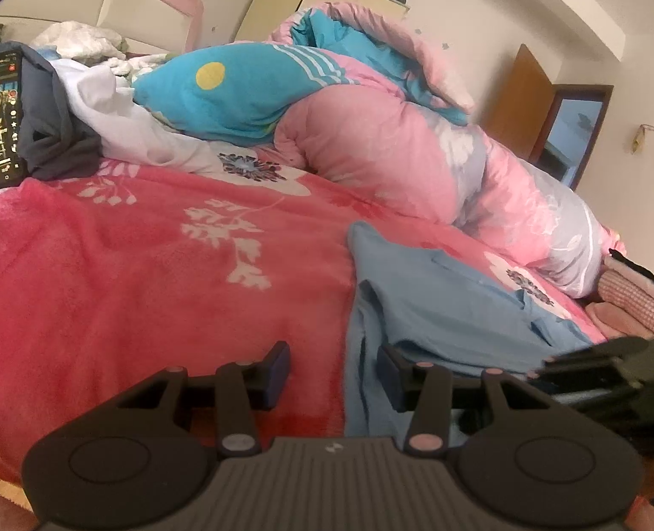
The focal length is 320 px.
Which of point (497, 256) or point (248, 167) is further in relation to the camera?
point (497, 256)

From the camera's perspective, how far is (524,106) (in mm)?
2092

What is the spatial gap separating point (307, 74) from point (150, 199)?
39.5 cm

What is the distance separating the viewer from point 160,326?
0.129m

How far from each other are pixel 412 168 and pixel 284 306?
0.471 m

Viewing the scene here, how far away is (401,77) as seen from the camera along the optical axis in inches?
26.50

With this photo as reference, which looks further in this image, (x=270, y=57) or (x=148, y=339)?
(x=270, y=57)

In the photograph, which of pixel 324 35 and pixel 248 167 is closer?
pixel 248 167

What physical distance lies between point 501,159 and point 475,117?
2.227 metres

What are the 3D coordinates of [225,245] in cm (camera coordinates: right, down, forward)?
(-7.0, -1.4, 21.0)

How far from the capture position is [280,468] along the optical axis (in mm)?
51

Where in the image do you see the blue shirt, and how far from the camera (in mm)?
(432, 308), 254 mm

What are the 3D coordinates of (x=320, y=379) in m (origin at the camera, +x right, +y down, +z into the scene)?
(-0.003, 0.055, 0.148)

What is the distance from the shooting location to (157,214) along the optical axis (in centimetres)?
22.6

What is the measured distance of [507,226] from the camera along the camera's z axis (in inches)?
25.73

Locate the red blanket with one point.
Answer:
(160, 262)

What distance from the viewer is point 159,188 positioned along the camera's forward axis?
274mm

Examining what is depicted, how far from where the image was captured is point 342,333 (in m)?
0.188

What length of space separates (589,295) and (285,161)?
902 mm
